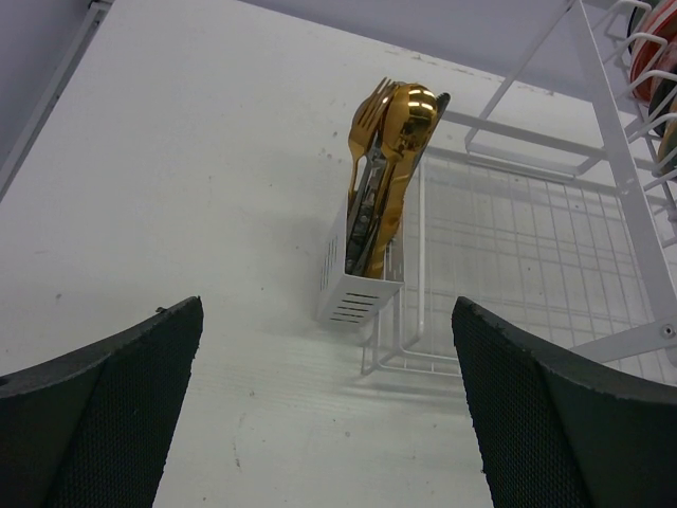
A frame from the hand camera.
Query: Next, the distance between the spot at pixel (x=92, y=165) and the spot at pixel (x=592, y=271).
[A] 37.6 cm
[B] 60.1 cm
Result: [B] 60.1 cm
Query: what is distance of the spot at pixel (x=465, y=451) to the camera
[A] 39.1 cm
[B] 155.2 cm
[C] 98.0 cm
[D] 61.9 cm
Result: [A] 39.1 cm
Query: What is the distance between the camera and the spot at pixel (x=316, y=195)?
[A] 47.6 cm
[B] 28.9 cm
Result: [A] 47.6 cm
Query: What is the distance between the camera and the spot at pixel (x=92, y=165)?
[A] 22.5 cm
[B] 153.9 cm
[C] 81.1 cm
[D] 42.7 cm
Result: [D] 42.7 cm
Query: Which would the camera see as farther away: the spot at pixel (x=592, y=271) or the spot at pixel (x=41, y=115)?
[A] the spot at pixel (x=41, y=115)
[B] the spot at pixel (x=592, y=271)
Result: [B] the spot at pixel (x=592, y=271)
